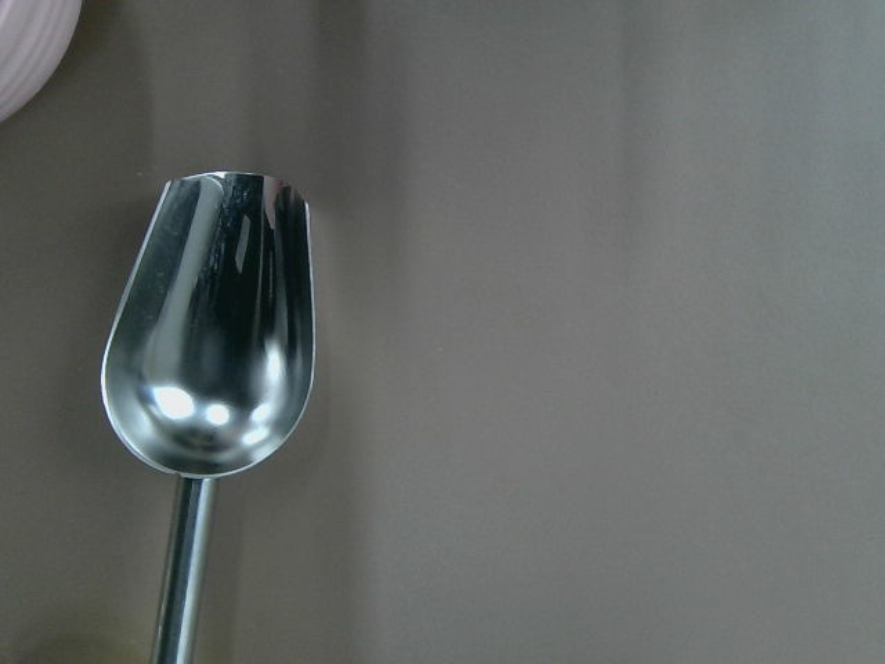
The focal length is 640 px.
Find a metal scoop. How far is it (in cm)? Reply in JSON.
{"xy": [208, 370], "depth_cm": 30.0}
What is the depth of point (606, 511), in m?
0.34
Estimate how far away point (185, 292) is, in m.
0.30
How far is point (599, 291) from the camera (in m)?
0.33
